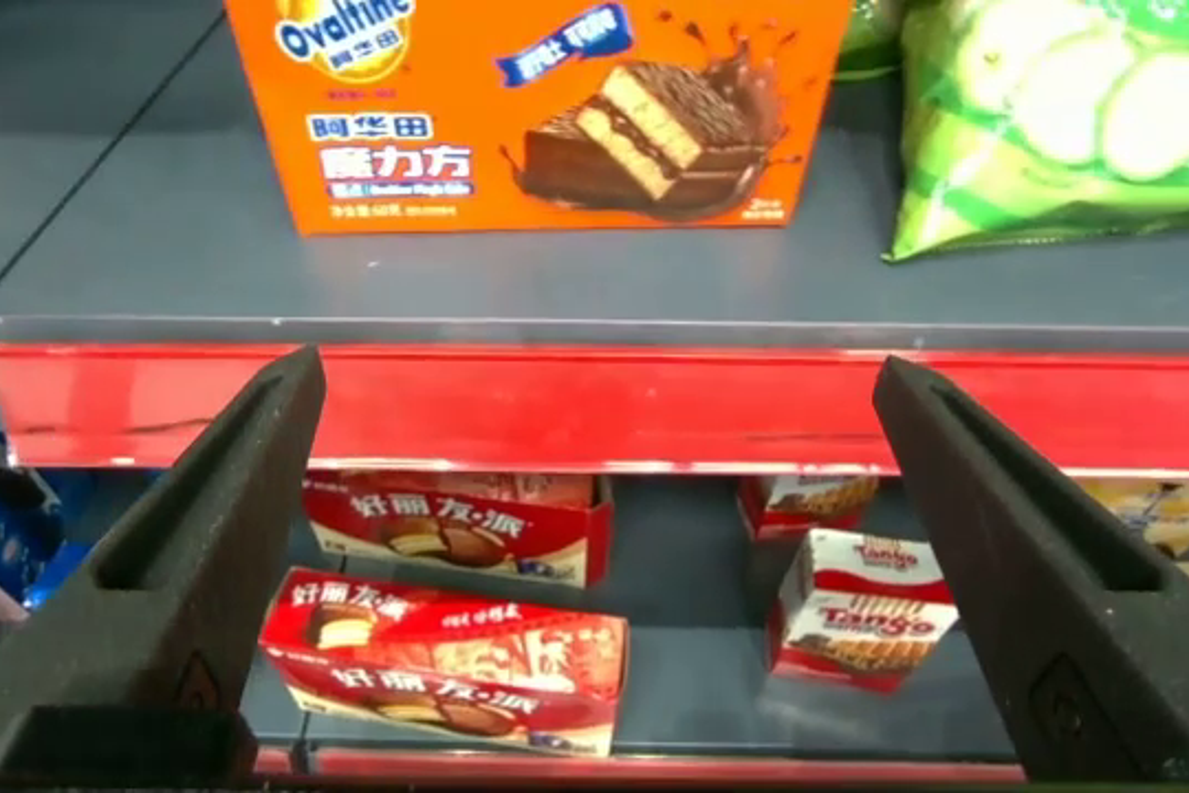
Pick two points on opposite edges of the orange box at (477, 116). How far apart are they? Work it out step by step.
Actual size ≈ 17.8 cm
Endpoints: (260, 116), (817, 116)
Size in pixels = 817 − 260 = 557 px
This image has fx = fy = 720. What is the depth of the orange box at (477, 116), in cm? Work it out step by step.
Distance from the camera = focal length × actual size / size in pixels = 720 × 17.8 / 557 = 23.0 cm
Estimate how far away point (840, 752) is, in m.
0.539
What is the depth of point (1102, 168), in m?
0.230
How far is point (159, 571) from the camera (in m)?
0.080
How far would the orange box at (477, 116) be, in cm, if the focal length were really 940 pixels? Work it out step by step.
Distance from the camera = focal length × actual size / size in pixels = 940 × 17.8 / 557 = 30.0 cm
